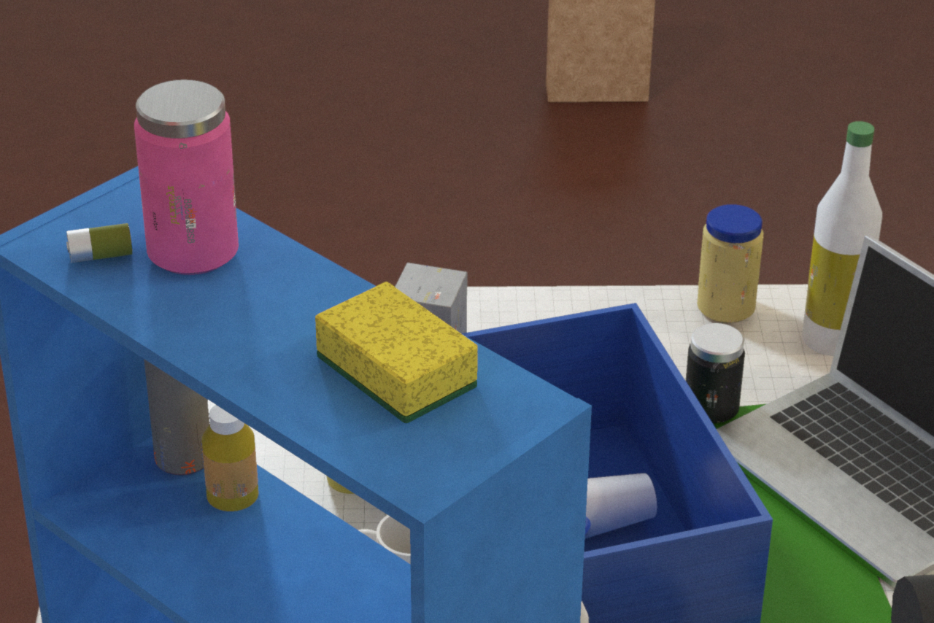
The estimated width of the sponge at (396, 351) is 0.3 ft.
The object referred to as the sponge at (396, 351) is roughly 0.4 ft long.
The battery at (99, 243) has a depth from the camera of 5.6 ft.
